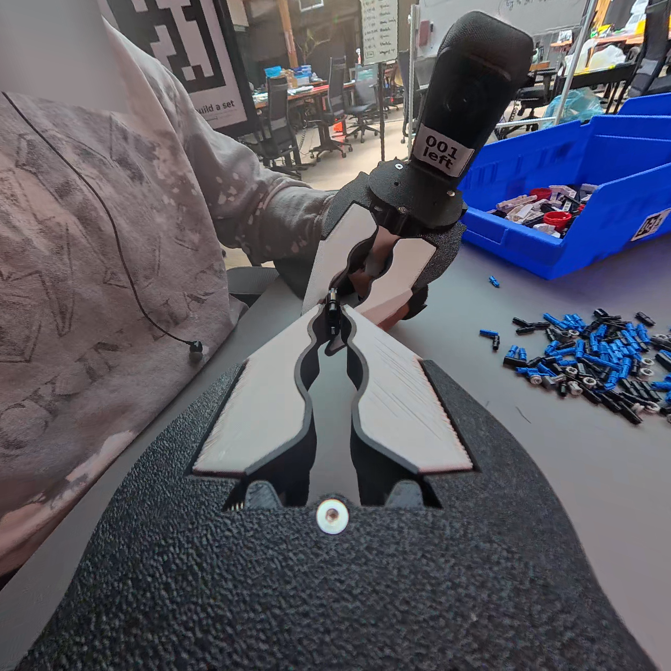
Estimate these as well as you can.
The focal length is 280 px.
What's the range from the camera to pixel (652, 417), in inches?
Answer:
7.6in
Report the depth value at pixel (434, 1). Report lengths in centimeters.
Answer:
165.1cm
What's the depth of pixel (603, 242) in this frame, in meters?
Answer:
0.303m
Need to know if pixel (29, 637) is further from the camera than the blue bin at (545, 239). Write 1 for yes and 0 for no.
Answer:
0
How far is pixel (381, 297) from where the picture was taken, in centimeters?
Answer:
17.2cm
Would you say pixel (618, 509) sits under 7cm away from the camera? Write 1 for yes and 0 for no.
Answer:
0
